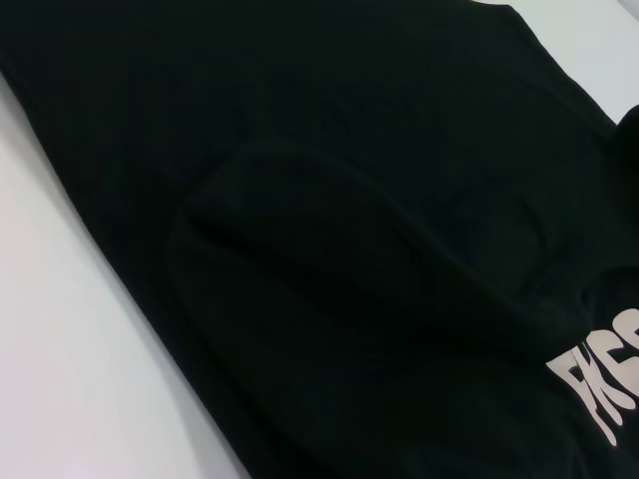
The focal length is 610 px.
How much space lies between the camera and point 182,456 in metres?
0.201

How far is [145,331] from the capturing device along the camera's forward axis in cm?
22.5

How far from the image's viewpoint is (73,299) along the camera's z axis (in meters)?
0.220

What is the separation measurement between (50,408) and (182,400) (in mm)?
42

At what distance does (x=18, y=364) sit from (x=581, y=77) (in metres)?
0.603

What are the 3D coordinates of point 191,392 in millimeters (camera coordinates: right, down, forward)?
(-43, 53, 218)

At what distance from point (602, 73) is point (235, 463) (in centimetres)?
62.7

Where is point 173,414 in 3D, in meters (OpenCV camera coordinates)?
(-0.048, 0.059, 0.209)

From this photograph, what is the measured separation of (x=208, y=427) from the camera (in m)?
0.212

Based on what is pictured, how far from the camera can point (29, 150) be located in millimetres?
255

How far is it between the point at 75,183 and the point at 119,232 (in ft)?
0.097

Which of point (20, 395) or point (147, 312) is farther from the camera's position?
point (147, 312)

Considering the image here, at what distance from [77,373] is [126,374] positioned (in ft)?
0.052

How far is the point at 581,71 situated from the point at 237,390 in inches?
22.32

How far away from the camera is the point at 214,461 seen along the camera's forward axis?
20.5cm

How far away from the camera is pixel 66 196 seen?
250mm

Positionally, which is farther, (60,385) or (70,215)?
(70,215)

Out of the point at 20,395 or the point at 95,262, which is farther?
the point at 95,262

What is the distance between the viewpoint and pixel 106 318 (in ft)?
0.724

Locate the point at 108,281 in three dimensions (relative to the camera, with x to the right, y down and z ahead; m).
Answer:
(-0.077, 0.015, 0.231)

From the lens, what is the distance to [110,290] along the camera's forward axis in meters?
0.229
